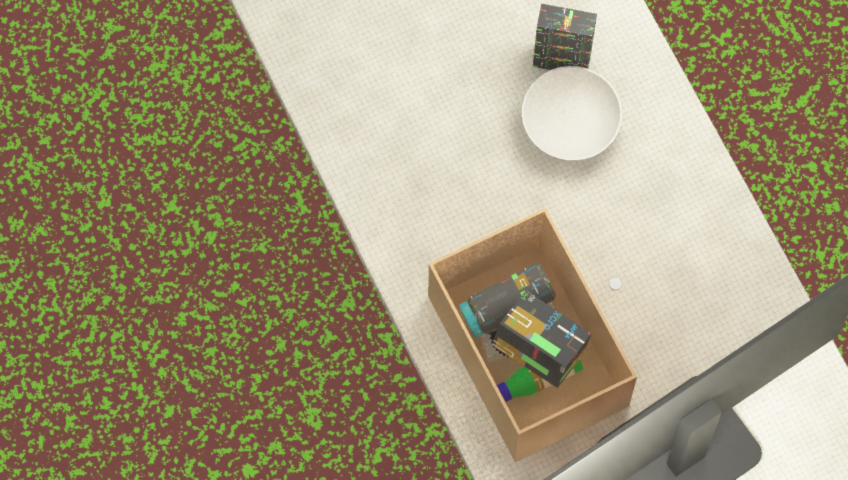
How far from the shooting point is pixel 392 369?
5.64 m

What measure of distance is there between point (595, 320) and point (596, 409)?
0.14 m

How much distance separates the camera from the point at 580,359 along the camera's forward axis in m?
4.66

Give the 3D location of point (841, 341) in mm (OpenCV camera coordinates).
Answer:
(792, 193, 5656)

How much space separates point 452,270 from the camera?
4609 millimetres

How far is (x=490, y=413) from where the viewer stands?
15.164 ft

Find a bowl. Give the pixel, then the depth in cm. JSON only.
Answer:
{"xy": [572, 113], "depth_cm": 478.5}

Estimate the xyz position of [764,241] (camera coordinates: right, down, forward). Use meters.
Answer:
(0.540, 0.002, 4.723)

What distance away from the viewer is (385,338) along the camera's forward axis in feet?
18.55

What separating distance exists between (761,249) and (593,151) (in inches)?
12.12

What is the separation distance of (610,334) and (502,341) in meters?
0.16

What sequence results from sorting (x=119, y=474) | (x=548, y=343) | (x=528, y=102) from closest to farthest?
1. (x=548, y=343)
2. (x=528, y=102)
3. (x=119, y=474)

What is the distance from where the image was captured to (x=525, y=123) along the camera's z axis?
186.43 inches

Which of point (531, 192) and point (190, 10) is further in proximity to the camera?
point (190, 10)

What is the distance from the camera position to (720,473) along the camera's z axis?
4594mm

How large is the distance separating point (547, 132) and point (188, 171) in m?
1.18

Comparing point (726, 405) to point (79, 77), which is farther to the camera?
point (79, 77)

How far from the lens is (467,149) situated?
15.649ft
